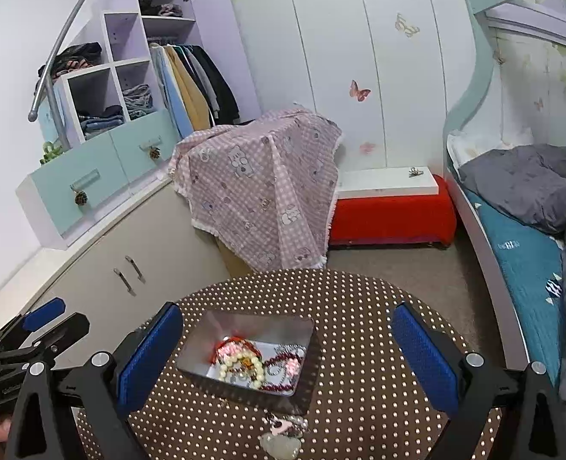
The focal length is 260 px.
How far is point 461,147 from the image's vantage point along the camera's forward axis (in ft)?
3.783

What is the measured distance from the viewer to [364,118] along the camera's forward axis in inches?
54.92

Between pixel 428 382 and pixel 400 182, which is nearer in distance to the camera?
pixel 428 382

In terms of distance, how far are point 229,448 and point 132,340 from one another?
0.780 ft

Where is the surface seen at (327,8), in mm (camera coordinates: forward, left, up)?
(1063, -241, 1233)

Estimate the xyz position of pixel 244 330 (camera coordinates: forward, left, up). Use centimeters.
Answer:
(32.2, 5.0, -12.9)

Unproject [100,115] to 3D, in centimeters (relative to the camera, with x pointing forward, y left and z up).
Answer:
(79.8, 73.8, 46.3)

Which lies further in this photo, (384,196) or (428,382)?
(384,196)

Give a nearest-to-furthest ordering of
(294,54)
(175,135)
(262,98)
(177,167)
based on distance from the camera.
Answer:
1. (177,167)
2. (175,135)
3. (294,54)
4. (262,98)

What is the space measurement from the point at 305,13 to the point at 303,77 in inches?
16.30

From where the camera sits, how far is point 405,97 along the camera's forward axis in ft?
4.073

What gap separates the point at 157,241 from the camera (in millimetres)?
951

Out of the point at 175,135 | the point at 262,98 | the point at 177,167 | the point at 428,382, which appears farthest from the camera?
the point at 262,98

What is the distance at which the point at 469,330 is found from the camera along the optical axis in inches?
33.97

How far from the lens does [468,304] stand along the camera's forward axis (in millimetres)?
969

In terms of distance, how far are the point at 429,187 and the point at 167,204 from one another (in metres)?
1.249

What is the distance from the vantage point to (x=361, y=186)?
138.4 centimetres

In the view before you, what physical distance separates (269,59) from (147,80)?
2.369ft

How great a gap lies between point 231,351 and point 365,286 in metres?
0.212

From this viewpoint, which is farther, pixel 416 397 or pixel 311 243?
pixel 311 243

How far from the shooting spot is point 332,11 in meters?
1.068

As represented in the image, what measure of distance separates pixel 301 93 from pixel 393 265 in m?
1.120

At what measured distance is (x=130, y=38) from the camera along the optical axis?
2.880 ft
